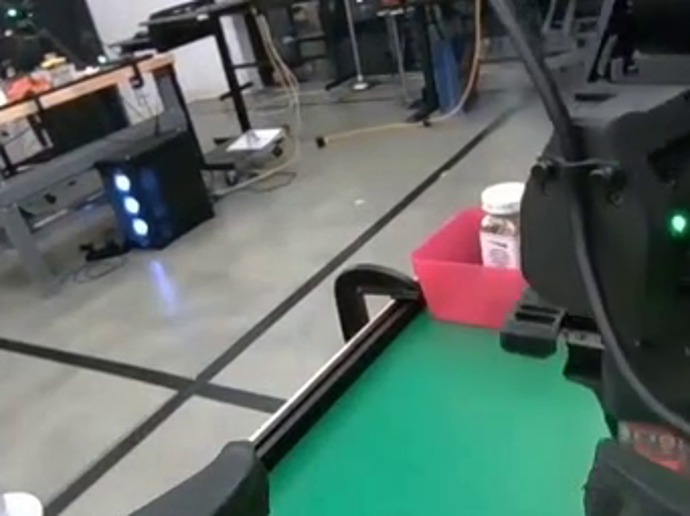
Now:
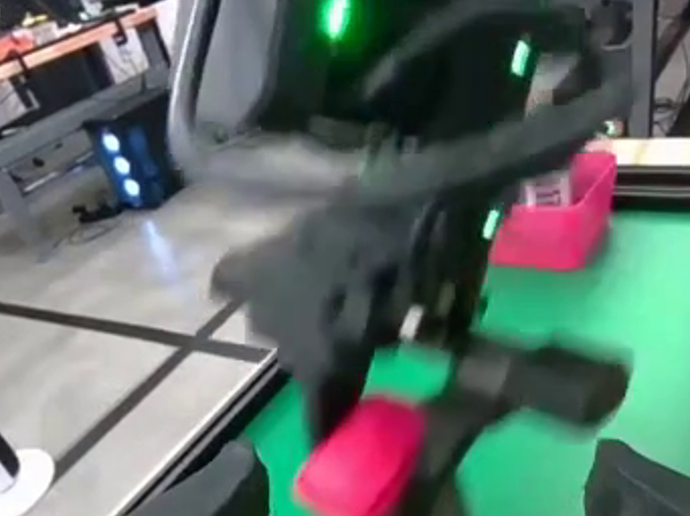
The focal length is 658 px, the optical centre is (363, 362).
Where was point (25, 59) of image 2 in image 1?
[41, 99]
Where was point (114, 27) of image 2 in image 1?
[131, 71]
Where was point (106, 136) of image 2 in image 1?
[118, 176]
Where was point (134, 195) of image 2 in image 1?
[142, 234]
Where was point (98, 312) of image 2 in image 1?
[98, 351]
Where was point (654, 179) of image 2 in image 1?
hidden
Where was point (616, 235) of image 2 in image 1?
hidden
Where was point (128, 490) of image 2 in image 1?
out of view
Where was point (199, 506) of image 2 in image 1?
on the gripper
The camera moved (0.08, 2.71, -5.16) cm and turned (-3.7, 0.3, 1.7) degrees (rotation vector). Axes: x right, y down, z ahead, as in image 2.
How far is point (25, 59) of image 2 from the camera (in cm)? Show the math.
Match in image 1: (41, 99)
Lens distortion: small
Without the rotation = (41, 99) rotated by (3.7, -0.3, -1.7) degrees = (19, 58)
Parallax in x = 19 − 25 = -6 px, too small to triangulate
Depth ≈ 315.4 cm
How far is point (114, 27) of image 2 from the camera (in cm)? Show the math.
Match in image 1: (131, 71)
Lens distortion: small
Without the rotation = (131, 71) rotated by (3.7, -0.3, -1.7) degrees = (110, 25)
Parallax in x = 110 − 114 = -4 px, too small to triangulate
Depth ≈ 339.6 cm
